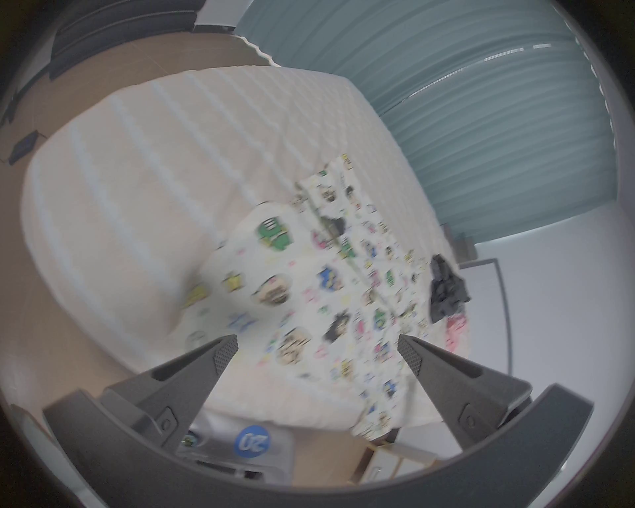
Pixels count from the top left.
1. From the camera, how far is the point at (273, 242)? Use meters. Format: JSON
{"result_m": 0.226}
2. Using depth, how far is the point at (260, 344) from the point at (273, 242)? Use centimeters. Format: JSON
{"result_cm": 13.0}
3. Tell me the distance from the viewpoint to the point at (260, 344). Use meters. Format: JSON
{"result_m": 0.182}
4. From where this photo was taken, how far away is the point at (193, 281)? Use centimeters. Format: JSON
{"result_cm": 15.8}
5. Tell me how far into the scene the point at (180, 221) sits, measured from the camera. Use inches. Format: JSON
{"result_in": 6.3}
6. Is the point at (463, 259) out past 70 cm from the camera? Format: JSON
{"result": true}
